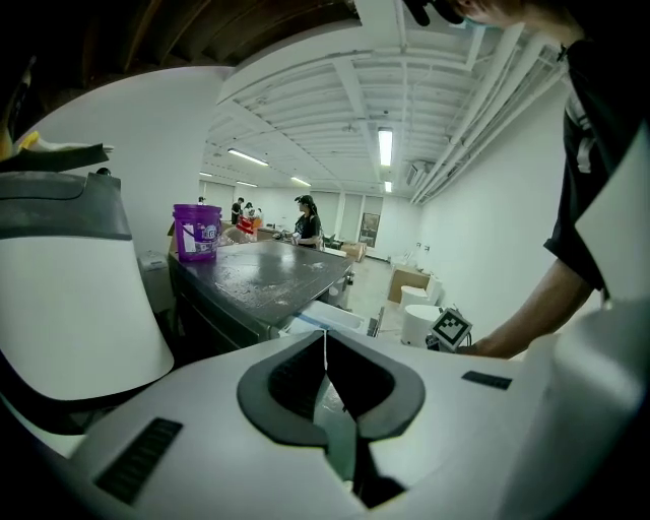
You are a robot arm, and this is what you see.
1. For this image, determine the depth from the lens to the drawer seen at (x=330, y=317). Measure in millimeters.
about 285 mm
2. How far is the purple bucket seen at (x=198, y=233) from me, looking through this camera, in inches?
about 15.1 in
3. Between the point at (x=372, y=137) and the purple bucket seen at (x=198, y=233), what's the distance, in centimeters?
about 264.1 cm
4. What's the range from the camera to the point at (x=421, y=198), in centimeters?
about 396.7 cm
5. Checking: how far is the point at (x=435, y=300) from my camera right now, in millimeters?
about 2101 mm
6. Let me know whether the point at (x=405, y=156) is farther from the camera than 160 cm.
yep
